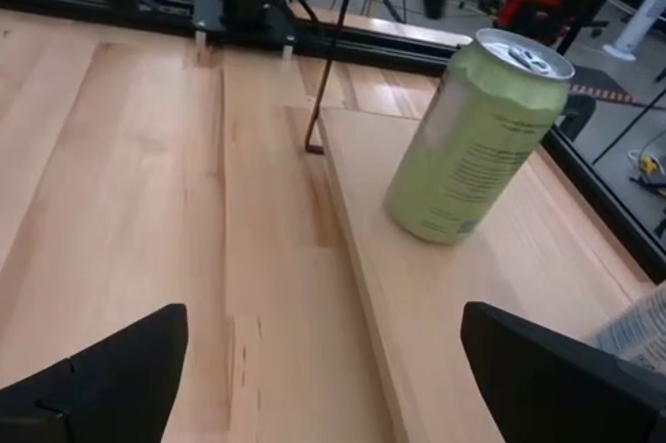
**Question:** My fingers vs the can at pixel (500,97): how far apart, left to right in cm?
**Answer:** About 9.4cm to the right, I think.

